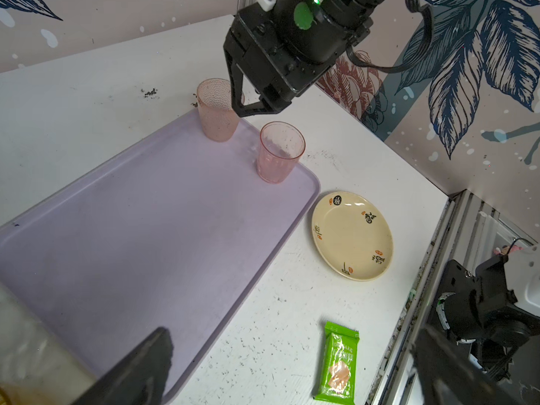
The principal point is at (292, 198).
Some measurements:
- What would the coordinates of the green snack packet be in the camera's reference frame (x right, y down, z forward), in inches?
= [2.2, 8.6, 12.2]
- how far away is the dimpled pink tumbler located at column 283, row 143 from the gripper's fingertips in x, y and z? use inches and camera axes x right, y down, z forward, measuring from the fingertips.
= [-0.7, -5.3, 13.6]
